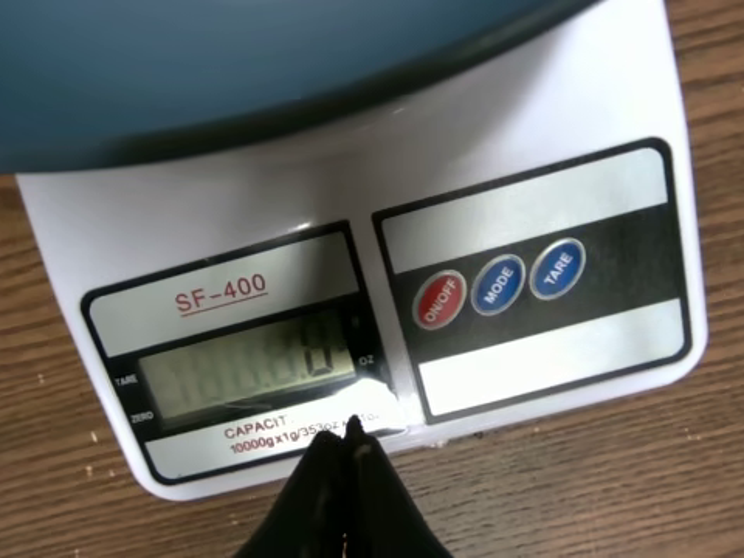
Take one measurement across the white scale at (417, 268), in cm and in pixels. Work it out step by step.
Actual size ≈ 15.1 cm
Edge pixels: (82, 357), (690, 176)
Size in the image = √((690 − 82)² + (357 − 176)²) = 634 px
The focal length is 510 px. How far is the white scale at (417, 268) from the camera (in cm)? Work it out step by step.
Depth = focal length × actual size / size in the image = 510 × 15.1 / 634 = 12.1 cm
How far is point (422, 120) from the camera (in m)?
0.112
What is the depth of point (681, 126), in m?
0.111
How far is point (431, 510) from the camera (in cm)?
14.8
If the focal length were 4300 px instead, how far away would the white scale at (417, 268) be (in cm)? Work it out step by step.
Depth = focal length × actual size / size in the image = 4300 × 15.1 / 634 = 102.4 cm
